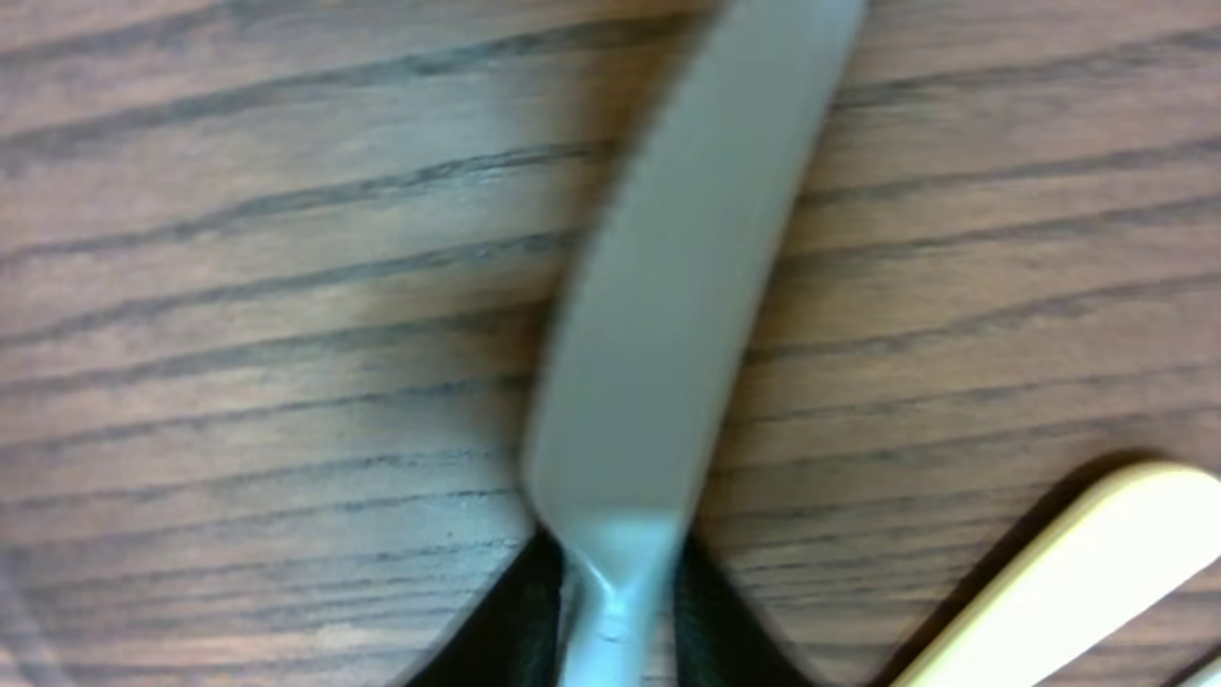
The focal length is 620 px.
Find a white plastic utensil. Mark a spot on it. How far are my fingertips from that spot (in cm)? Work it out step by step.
Where the fingertips would meet: at (603, 568), depth ≈ 9.5 cm
White plastic utensil: at (668, 287), depth ≈ 7.6 cm
Ahead = object depth - fingertip depth = 7.6 - 9.5 = -1.9 cm
Right of the fingertips ≈ 0.8 cm
Down from the fingertips ≈ -4.1 cm
Straight-line distance = √(ahead² + right² + down²) = √((-1.9)² + 0.8² + (-4.1)²) = 4.6 cm
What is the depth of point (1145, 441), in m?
0.086
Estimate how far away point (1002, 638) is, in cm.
10.0
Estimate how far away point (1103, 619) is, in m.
0.097
